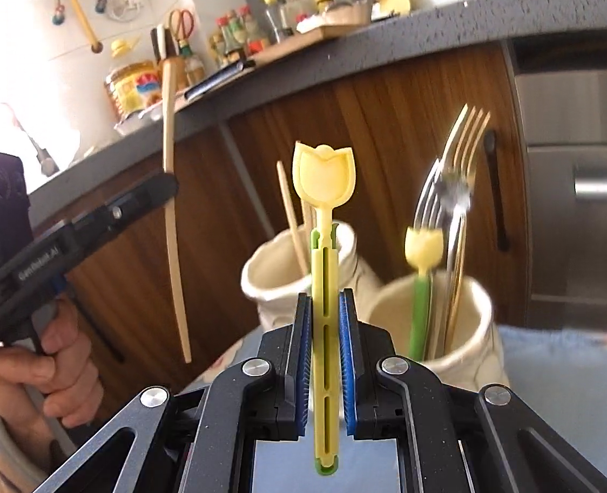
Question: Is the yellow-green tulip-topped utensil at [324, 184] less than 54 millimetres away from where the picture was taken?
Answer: No.

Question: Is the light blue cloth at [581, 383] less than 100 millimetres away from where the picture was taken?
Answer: No.

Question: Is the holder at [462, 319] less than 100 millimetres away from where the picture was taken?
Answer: No.

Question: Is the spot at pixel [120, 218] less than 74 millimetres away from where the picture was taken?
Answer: No.

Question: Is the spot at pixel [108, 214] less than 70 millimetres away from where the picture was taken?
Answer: No.

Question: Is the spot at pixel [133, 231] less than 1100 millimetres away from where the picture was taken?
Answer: Yes.

